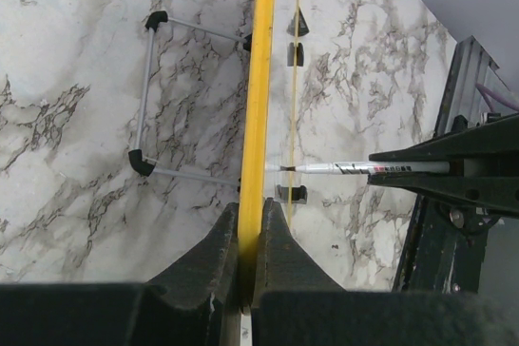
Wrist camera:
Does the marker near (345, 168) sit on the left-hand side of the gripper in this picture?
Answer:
No.
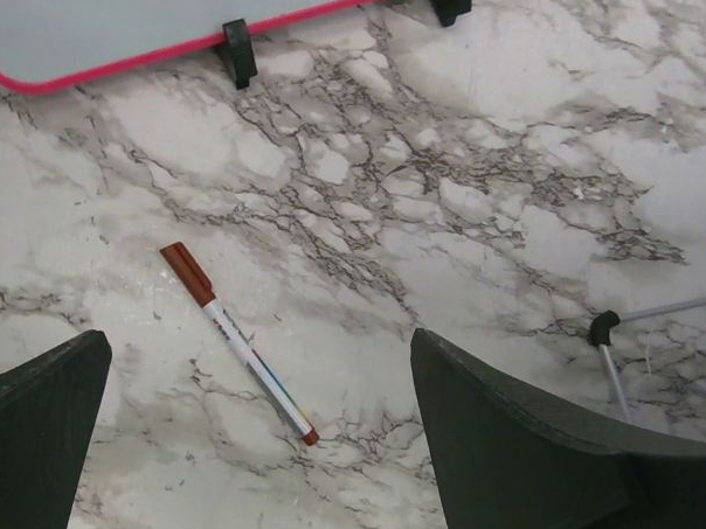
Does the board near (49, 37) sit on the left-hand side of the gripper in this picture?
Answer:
Yes.
